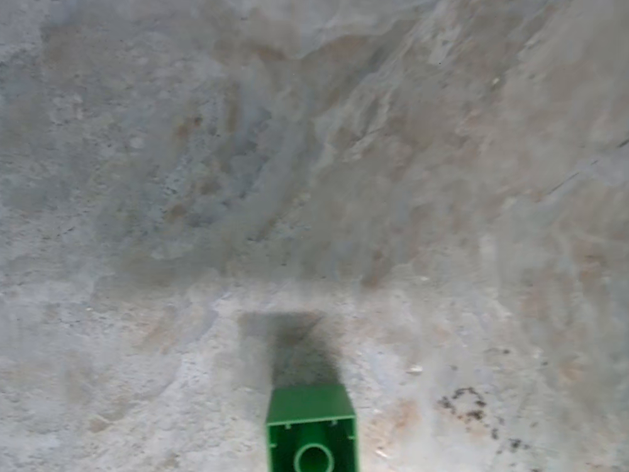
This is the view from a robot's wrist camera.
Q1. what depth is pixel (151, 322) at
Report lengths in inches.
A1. 7.2 inches

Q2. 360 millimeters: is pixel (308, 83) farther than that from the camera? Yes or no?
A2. no

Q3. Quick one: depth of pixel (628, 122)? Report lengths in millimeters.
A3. 194 millimeters

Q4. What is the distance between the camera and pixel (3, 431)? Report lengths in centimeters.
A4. 17.8 centimeters

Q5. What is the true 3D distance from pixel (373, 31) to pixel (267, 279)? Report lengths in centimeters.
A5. 11.1 centimeters

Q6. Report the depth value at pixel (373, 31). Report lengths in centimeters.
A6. 19.3 centimeters

